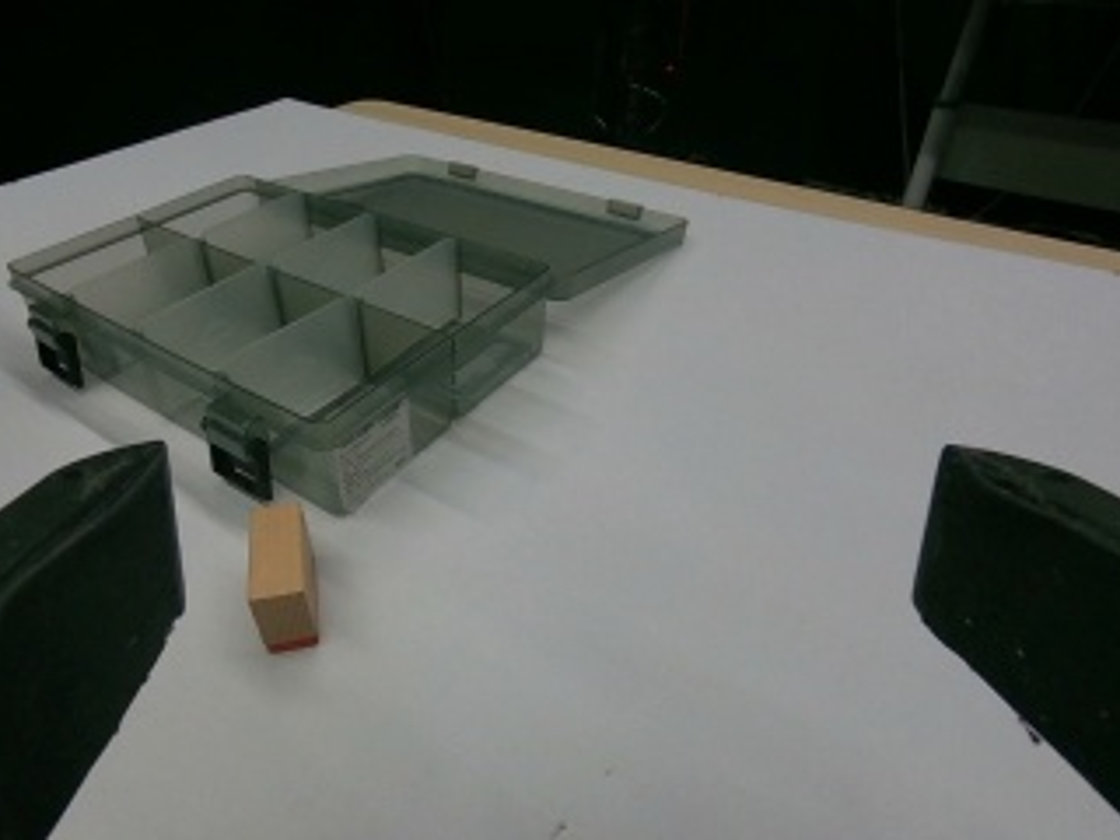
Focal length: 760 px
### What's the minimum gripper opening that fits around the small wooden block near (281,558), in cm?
It's about 1.7 cm across.

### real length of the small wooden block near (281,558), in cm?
Estimated 4.0 cm.

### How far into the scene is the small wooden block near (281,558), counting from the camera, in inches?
I'd say 8.2 in.

